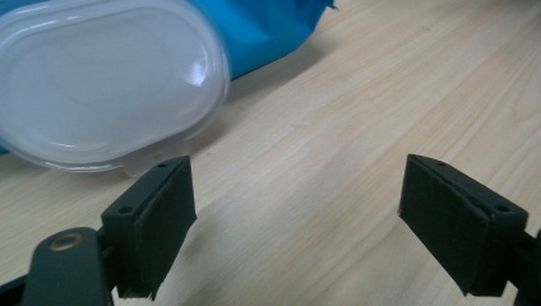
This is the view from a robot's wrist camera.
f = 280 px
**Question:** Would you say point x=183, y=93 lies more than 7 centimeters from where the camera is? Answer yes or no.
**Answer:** yes

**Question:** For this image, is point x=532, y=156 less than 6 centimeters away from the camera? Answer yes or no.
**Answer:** no

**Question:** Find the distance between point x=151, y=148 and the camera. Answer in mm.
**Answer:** 117 millimeters or so.

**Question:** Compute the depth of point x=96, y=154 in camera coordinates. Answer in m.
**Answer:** Around 0.105 meters.

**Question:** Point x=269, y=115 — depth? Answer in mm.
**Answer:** About 148 millimeters.

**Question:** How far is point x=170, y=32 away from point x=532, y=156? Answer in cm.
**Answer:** 19.7 centimeters or so.

